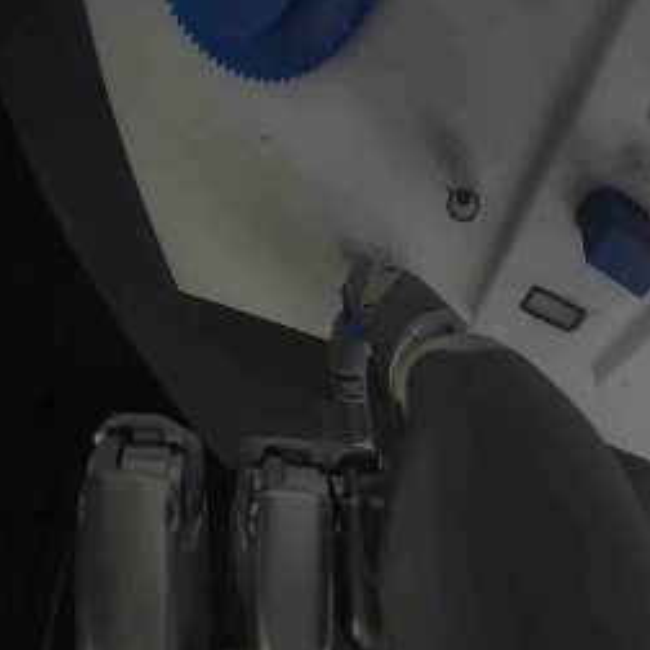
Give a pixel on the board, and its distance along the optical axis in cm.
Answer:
(406, 127), 10.2 cm

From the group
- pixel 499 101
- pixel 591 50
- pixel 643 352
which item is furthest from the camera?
pixel 643 352

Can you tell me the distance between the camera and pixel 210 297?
21.0 centimetres

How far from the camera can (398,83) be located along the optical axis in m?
0.093

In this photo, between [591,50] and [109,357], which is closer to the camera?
[591,50]

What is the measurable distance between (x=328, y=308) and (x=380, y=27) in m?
0.112

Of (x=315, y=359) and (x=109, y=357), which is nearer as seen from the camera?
(x=315, y=359)

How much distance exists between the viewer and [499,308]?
0.126 metres

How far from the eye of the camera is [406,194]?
0.388 ft

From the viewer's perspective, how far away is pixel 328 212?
0.137 metres

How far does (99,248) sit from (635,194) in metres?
0.282

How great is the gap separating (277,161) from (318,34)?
0.052m

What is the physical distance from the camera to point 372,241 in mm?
139

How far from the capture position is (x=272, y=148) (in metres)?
0.125

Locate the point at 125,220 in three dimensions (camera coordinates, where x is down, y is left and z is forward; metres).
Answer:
(-0.051, 0.115, 0.186)

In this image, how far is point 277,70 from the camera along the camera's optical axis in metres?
0.092

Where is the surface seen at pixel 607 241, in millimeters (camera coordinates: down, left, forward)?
(-21, -73, 71)
